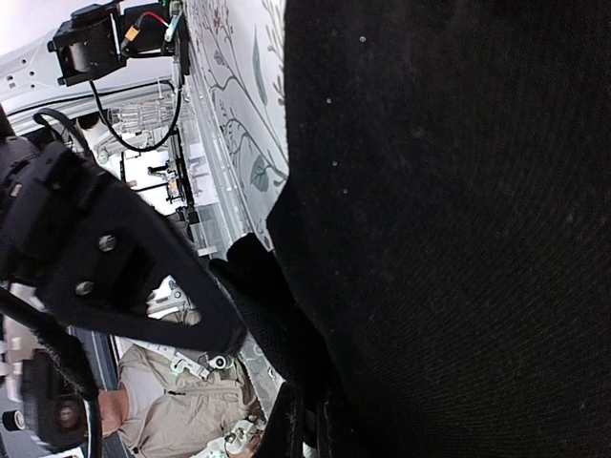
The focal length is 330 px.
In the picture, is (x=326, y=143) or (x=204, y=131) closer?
(x=326, y=143)

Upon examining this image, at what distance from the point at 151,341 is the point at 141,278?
0.132 ft

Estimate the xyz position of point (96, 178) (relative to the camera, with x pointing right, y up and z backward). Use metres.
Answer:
(-0.085, 0.019, -0.112)

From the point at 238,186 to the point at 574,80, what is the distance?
6.85 inches

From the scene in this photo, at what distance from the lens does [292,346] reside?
8.9 cm

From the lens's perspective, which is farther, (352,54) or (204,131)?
(204,131)

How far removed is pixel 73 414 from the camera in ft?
0.401

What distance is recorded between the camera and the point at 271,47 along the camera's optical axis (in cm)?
8.8

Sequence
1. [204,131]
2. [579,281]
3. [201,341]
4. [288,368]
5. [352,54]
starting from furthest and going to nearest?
[204,131]
[201,341]
[288,368]
[352,54]
[579,281]

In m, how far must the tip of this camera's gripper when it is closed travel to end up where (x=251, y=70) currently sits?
0.113

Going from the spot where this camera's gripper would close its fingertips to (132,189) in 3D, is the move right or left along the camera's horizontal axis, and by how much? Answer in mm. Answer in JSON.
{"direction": "left", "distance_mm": 71}

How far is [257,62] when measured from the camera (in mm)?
103

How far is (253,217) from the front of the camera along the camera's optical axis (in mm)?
165

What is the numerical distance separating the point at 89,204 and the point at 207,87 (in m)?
0.138

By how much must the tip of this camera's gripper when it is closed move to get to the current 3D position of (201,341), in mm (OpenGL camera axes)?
(-40, 10, -17)

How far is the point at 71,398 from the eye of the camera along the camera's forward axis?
122 millimetres

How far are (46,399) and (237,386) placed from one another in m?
0.778

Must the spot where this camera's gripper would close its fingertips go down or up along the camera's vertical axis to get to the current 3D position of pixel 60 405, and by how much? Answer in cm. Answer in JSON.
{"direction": "down", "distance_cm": 3.9}

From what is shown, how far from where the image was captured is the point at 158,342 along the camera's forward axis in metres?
0.108

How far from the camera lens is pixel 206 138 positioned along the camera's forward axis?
0.262 meters

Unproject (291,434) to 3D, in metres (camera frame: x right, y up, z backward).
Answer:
(-0.004, -0.048, -0.065)

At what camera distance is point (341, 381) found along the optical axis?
0.272 feet

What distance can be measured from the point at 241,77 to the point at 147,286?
0.103 metres

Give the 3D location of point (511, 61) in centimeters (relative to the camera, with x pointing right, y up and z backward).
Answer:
(2.2, 1.8, -2.7)

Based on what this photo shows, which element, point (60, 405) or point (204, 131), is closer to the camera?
point (60, 405)

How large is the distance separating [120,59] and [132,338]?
13.79 inches

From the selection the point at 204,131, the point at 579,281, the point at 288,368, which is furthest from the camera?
the point at 204,131
